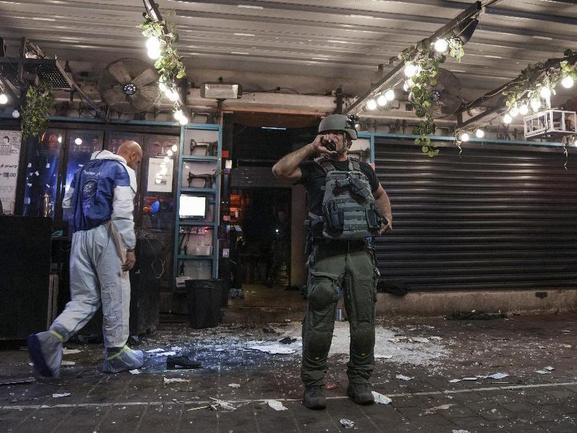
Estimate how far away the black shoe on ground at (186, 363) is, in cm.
425.4
